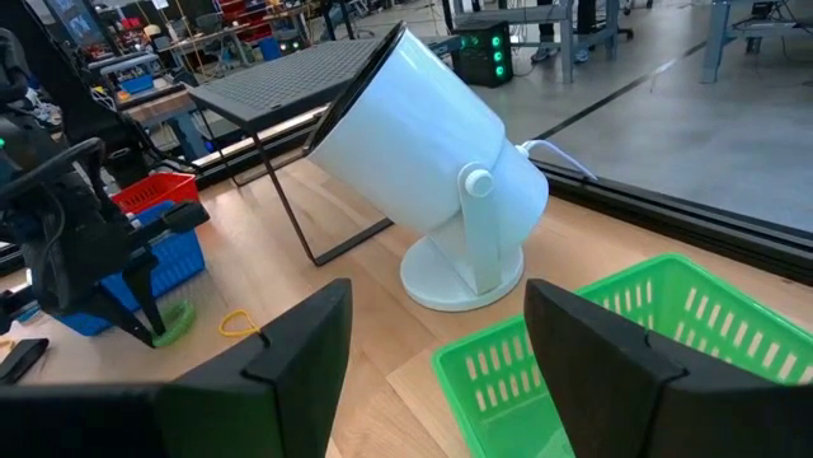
Compute the lateral displacement of the blue basket near column 179, row 253 from the center of the fingertips. Answer in cm.
24.7 cm left

sideways move needed to align with the green basket near column 665, row 293 in cm?
13.8 cm right

What forward distance along the gripper's axis separates the fingertips from the green basket near column 665, row 293 in cm?
11.2 cm

